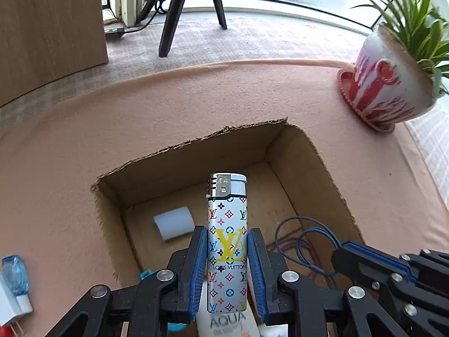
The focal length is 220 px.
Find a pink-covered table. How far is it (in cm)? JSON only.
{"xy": [46, 153], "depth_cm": 19.2}
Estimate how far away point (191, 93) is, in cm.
26.9
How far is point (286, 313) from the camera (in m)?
0.064
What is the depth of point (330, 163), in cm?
27.8
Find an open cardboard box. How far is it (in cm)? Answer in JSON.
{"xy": [302, 160], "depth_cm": 20.0}
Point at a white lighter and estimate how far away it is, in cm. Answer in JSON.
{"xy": [227, 246], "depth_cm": 11.3}
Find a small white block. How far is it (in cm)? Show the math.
Location: (174, 225)
Edge pixels: (170, 210), (178, 236)
Size in pixels = √((178 − 170)² + (236 − 210)²) = 27 px
Physical size ≈ 2.4 cm
Depth = focal length × physical size ÷ size in pixels = 220 × 2.4 ÷ 27 = 19.6 cm
